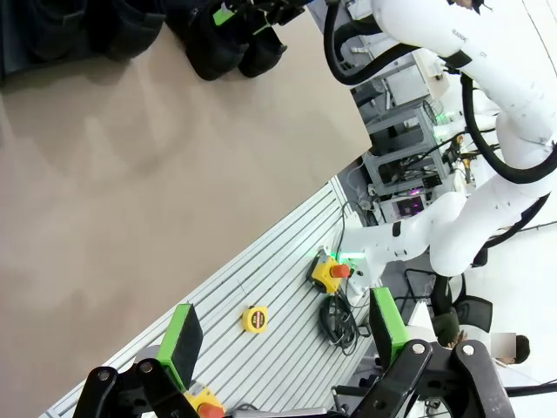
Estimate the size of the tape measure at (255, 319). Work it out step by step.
Physical size ≈ 5.9 cm
Endpoints: (255, 306), (255, 333)
Size in the image = 333 - 306 = 27 px
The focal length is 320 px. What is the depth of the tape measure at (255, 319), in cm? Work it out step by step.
Distance = focal length * physical size / size in the image = 320 * 5.9 / 27 = 69.9 cm
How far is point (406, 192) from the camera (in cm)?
279.1
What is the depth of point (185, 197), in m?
0.472
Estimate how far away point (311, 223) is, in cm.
90.2
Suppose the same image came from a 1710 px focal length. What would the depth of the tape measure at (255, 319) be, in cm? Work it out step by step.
Distance = focal length * physical size / size in the image = 1710 * 5.9 / 27 = 373.7 cm
